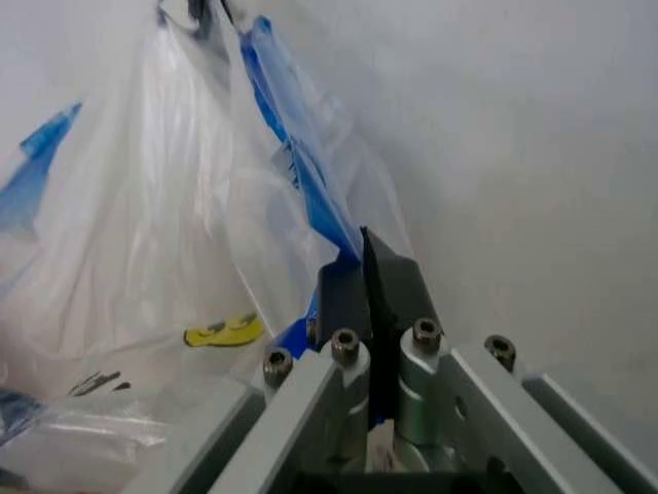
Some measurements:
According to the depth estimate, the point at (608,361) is 36.4 cm from the camera.
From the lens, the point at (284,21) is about 33.4 cm away.
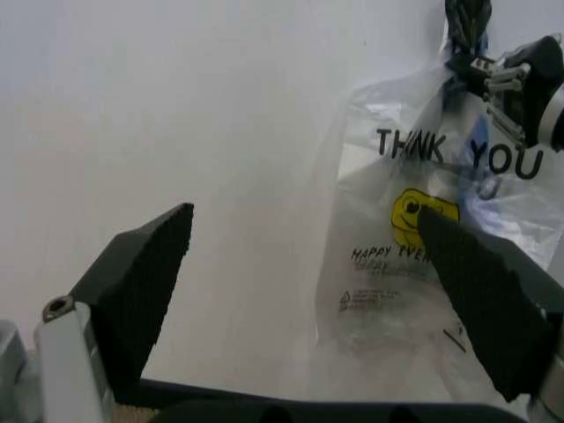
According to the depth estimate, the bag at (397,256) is 41.1 cm from the camera.
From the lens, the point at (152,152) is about 45.2 cm away.
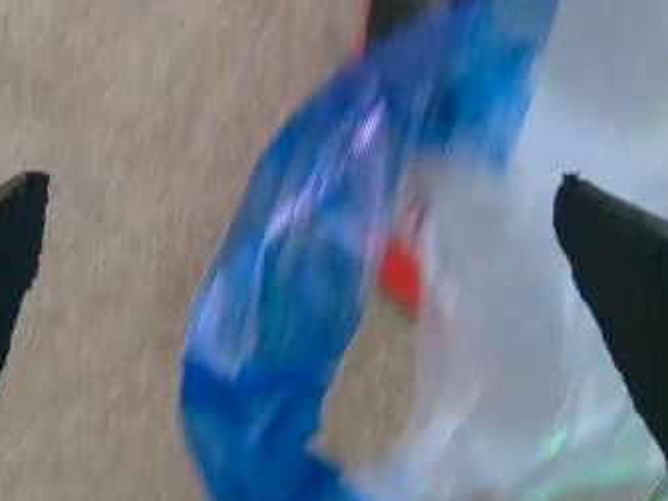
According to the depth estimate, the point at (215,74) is 45.2 cm from the camera.
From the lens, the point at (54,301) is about 40.7 cm away.
